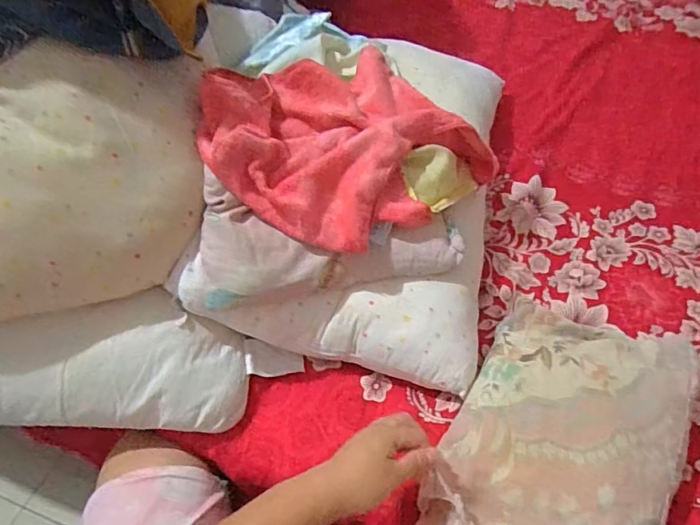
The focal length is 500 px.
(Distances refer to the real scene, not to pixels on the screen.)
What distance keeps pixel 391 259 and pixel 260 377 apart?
226mm

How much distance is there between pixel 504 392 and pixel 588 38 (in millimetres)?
942

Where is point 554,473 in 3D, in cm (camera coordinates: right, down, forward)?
(21.3, 22.0, 50.8)

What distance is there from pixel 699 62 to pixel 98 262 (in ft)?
4.015

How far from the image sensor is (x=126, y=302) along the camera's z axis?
61.5 centimetres

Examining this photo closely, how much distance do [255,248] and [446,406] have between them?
1.005ft

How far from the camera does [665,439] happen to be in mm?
534

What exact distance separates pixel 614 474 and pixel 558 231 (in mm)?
399

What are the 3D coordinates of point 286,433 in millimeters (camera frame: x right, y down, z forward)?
(-77, 210, 625)

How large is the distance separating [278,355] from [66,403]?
24.0 centimetres

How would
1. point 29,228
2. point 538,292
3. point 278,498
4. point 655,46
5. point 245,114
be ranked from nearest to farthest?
point 278,498 < point 29,228 < point 245,114 < point 538,292 < point 655,46

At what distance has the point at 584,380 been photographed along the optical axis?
1.868ft

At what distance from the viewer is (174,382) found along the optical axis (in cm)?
59.7

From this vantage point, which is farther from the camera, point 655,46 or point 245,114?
point 655,46

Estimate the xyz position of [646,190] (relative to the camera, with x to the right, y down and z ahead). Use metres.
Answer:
(0.524, -0.128, 0.849)

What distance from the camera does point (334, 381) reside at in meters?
0.664

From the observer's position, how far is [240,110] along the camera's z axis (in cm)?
58.6

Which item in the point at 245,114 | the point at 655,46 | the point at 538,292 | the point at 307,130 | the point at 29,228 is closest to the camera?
the point at 29,228

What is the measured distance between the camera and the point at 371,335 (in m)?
0.622

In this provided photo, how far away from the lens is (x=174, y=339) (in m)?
0.610

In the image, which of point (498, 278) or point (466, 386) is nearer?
point (466, 386)

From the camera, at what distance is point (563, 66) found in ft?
3.474

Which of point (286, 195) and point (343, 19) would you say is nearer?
point (286, 195)
